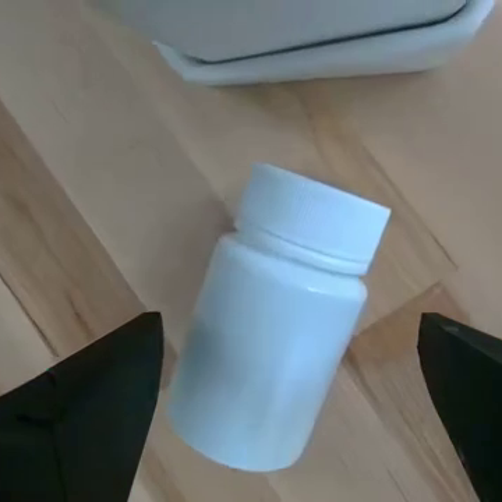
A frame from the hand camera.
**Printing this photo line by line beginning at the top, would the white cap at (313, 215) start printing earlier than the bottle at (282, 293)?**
Yes.

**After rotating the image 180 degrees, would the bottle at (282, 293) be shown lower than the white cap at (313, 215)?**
No.

